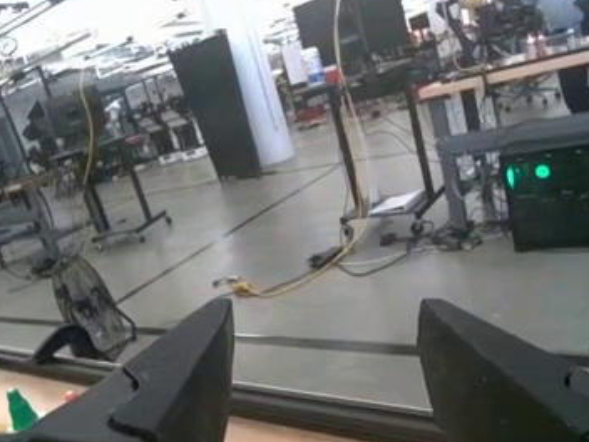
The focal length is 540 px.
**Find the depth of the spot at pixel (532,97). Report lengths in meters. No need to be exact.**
3.30

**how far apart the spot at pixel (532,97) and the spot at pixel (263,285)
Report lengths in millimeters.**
1953

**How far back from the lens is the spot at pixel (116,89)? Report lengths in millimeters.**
4953

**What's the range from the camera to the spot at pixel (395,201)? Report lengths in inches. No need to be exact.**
131

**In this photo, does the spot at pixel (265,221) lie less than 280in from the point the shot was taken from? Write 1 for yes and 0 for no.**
1

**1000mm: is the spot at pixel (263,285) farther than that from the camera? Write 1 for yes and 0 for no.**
1

